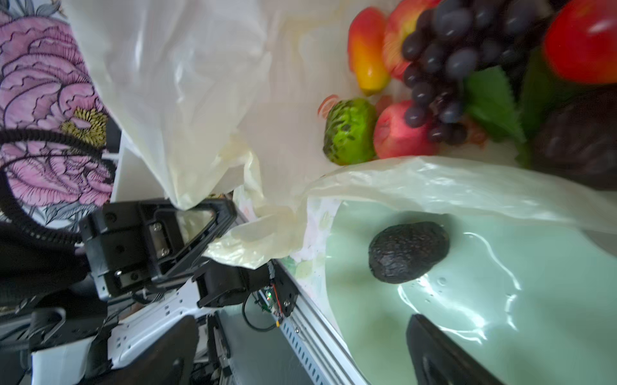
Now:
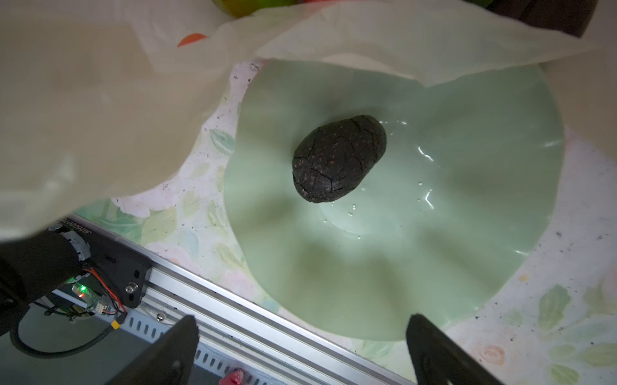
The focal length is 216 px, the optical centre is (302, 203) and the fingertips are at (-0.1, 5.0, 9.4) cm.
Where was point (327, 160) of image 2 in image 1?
[382, 254]
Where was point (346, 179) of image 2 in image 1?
[397, 270]
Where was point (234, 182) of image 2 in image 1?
[332, 253]
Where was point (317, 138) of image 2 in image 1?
[380, 236]
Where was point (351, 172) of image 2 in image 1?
[400, 266]
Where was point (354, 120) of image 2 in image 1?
[411, 227]
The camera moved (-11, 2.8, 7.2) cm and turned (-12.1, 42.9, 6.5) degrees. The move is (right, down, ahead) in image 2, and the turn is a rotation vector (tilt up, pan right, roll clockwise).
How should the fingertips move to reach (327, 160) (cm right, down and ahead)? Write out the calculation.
Same point in image 1: (382, 254)
Lens distortion: small
Without the rotation = (382, 254) rotated by (12.1, -42.9, -6.5) degrees = (215, 206)
Parallax in x = 215 - 327 = -112 px
Pixels from centre = 215 - 302 = -87 px
Depth = (focal length * move right - pixels from centre * move ahead) / parallax = (216 * (-11) - (-87) * 7.2) / (-112) = (-2376 - (-626.4)) / (-112) = -1749.6 / (-112) = 15.6 cm
Right of the camera ~ 1.8 cm
Down from the camera ~ -2.9 cm
From the fingertips = (right, down, depth) - fingertips = (1.8, -2.9, 15.6) - (-0.1, 5.0, 9.4) = (1.9, -7.9, 6.2) cm
If I closed now, would that point be between the fingertips? no
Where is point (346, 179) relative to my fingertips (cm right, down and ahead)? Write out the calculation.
Same point in image 1: (397, 270)
Lens distortion: small
Without the rotation = (397, 270) rotated by (12.1, -42.9, -6.5) degrees = (230, 218)
Parallax in x = 230 - 346 = -116 px
Pixels from centre = 230 - 302 = -72 px
Depth = (focal length * move right - pixels from centre * move ahead) / parallax = (216 * (-11) - (-72) * 7.2) / (-116) = (-2376 - (-518.4)) / (-116) = -1857.6 / (-116) = 16.0 cm
Right of the camera = (x - centre x) * depth / focal length = (346 - 302) * 16.0 / 216 = 3.3 cm
Down from the camera = (y - centre y) * depth / focal length = (179 - 203) * 16.0 / 216 = -1.8 cm
From the fingertips = (right, down, depth) - fingertips = (3.3, -1.8, 16.0) - (-0.1, 5.0, 9.4) = (3.4, -6.8, 6.6) cm
If I closed now, would that point be between the fingertips? no
